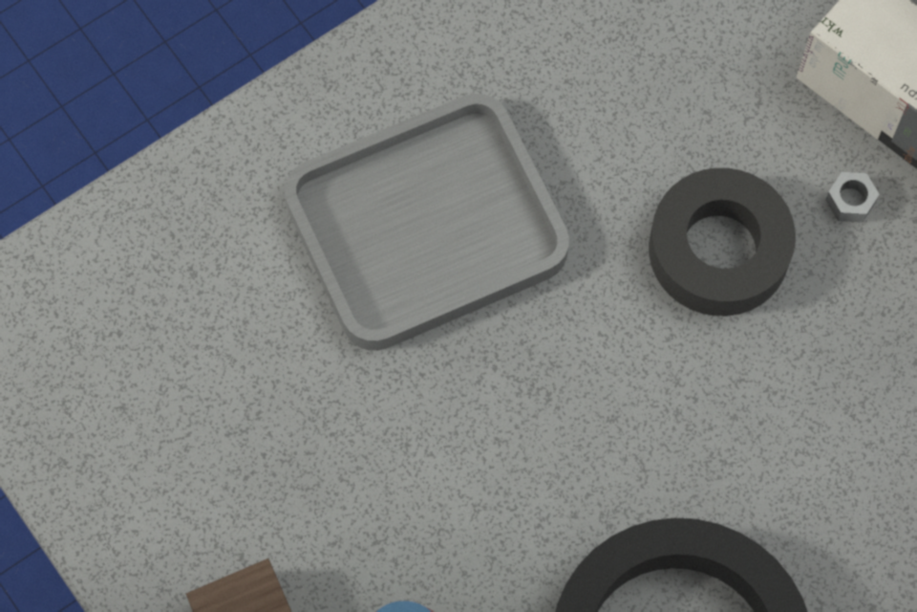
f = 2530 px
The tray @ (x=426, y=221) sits 1109 millimeters from the camera.
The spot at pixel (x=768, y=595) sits 1031 millimeters from the camera.
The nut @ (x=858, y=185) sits 1114 millimeters from the camera.
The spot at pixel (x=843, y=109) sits 1128 millimeters from the camera.
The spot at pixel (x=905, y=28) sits 1094 millimeters from the camera.
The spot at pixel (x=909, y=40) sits 1092 millimeters from the camera.
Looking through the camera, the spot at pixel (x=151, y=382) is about 1086 millimeters away.
